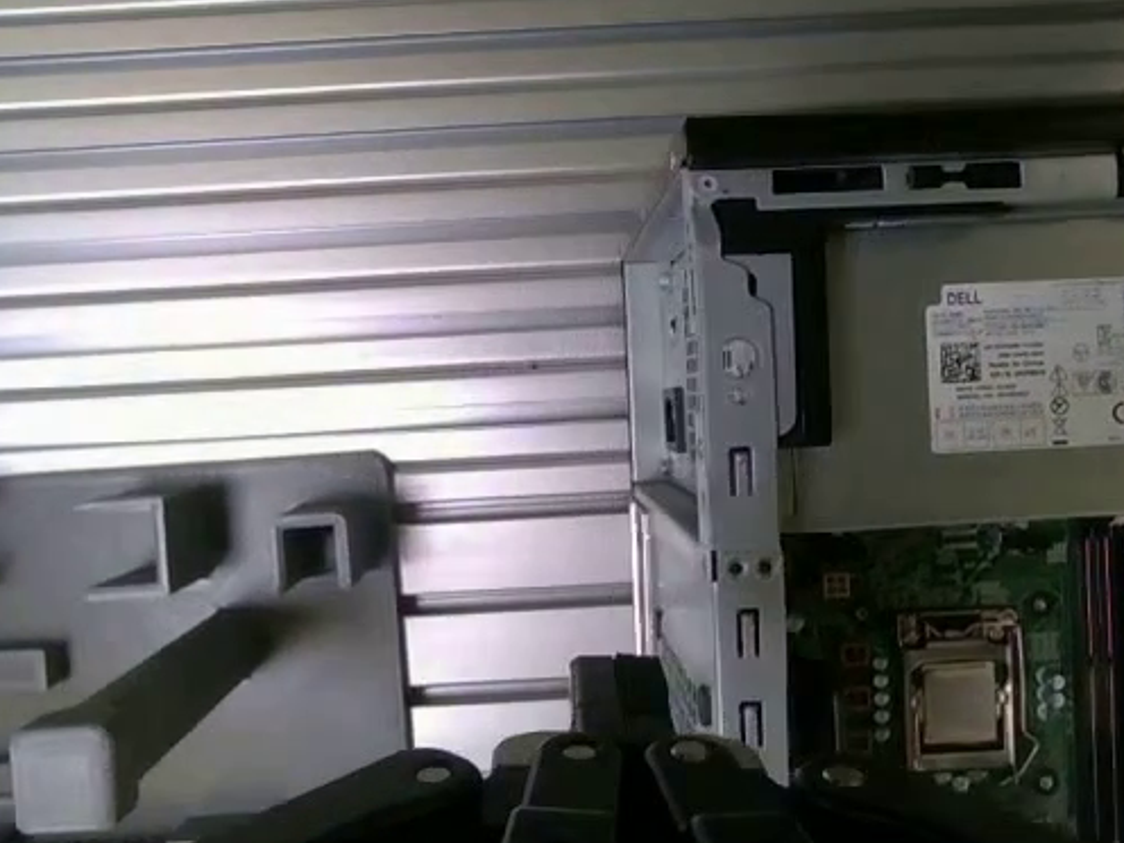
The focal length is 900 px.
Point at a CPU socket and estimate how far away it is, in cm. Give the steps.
Pixel: (961, 653)
Opposite edges: (958, 613), (963, 769)
Apparent span = sqrt((963 - 958)**2 + (769 - 613)**2) = 156 px
Real span ~ 6.5 cm
Depth = focal length * real span / apparent span = 900 * 6.5 / 156 = 37.5 cm
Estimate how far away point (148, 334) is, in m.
0.380
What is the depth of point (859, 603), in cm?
37.1
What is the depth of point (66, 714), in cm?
24.9
